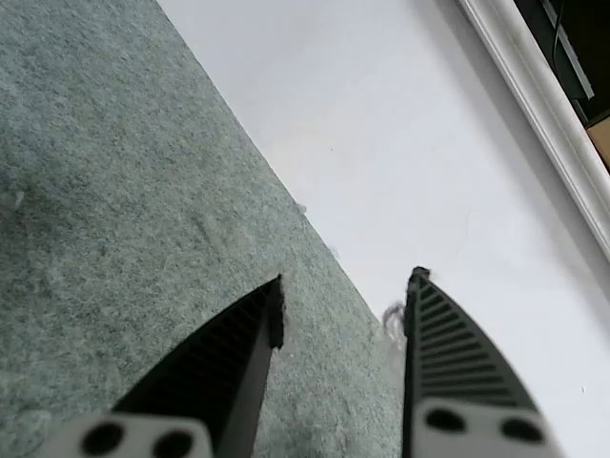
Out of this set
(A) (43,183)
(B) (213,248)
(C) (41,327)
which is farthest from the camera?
(B) (213,248)

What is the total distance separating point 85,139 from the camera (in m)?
0.27

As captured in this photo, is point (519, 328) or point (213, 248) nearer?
point (213, 248)

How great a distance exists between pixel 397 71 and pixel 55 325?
0.35 m

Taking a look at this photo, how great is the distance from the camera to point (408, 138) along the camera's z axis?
1.396ft

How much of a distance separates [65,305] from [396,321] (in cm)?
38.2

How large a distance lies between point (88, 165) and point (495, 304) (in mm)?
411

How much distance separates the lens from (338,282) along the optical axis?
1.521 ft

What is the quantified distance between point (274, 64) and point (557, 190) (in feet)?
0.98

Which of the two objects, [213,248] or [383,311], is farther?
[383,311]

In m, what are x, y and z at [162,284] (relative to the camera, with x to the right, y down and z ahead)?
(-0.085, 0.033, 0.259)

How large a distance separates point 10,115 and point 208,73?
251 millimetres

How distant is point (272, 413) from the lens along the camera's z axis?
0.922ft

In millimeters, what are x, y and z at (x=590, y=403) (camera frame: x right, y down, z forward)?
(320, 194, 480)

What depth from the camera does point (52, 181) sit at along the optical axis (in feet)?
0.76

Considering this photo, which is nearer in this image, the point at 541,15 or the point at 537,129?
the point at 537,129

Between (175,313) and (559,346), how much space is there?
41.5 cm

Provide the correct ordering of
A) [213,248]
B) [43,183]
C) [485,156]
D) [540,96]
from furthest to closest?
1. [485,156]
2. [540,96]
3. [213,248]
4. [43,183]

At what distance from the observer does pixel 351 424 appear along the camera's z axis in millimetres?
350

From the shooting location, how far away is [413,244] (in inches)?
18.21

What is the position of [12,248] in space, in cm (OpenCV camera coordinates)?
(-13.2, 0.9, 19.5)

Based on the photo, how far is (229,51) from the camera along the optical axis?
0.44 meters

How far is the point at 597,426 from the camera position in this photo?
48.8 cm
